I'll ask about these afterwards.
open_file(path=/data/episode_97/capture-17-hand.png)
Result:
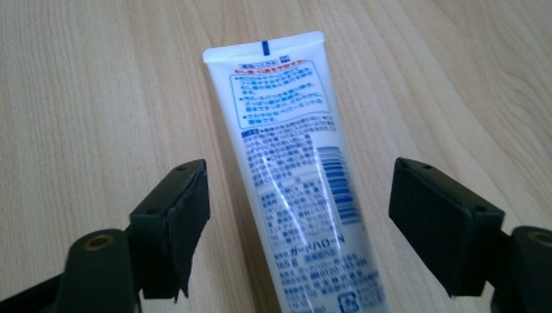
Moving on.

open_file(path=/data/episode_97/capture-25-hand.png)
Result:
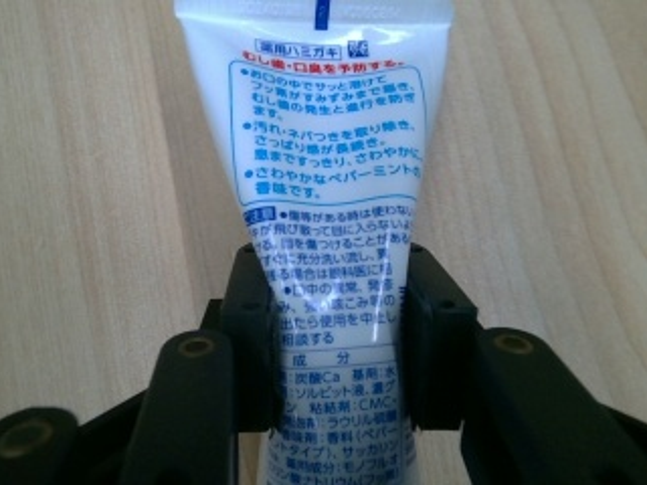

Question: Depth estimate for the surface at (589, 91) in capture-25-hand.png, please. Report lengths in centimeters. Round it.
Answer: 13cm

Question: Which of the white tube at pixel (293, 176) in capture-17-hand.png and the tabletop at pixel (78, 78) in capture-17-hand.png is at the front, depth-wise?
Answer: the white tube

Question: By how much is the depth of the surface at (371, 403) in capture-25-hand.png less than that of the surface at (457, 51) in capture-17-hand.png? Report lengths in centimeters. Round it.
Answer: 8cm

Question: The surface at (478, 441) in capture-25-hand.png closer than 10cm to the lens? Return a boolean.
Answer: true

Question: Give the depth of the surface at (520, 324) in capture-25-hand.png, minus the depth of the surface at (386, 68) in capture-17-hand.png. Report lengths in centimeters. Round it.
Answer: -3cm

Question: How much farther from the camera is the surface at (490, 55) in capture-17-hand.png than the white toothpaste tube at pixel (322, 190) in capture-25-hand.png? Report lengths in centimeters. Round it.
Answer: 7cm

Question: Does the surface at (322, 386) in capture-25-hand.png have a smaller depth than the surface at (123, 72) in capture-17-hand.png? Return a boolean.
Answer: true

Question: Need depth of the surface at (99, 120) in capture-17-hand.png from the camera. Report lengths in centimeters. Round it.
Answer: 14cm

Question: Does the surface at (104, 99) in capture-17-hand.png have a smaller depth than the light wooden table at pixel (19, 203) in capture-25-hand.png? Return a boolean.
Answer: false

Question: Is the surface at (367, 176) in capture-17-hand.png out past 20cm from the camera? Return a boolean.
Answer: false

